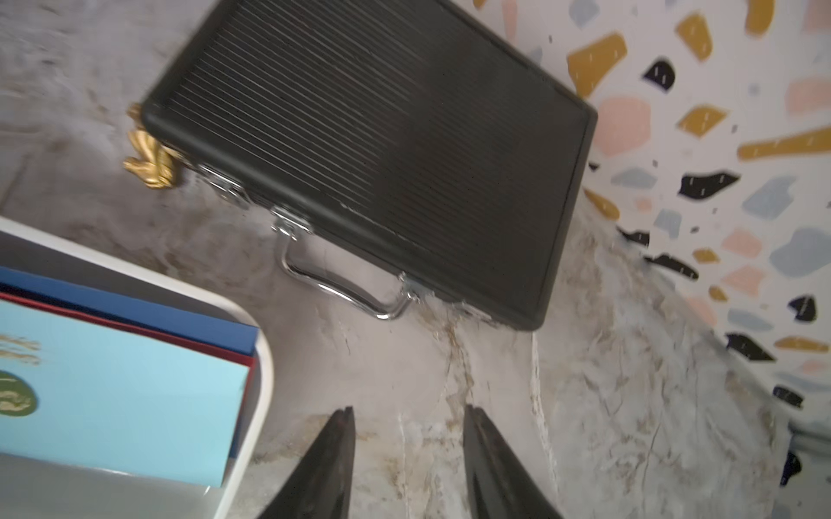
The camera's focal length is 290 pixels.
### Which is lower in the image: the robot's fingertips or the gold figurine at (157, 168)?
The robot's fingertips

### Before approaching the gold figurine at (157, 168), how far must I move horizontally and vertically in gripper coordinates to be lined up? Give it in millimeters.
Left 182 mm, up 48 mm

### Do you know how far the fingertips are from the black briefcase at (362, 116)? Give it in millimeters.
181 mm

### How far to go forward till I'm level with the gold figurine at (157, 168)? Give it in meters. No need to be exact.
0.15 m

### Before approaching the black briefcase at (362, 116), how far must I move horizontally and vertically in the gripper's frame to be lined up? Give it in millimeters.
Left 35 mm, up 79 mm

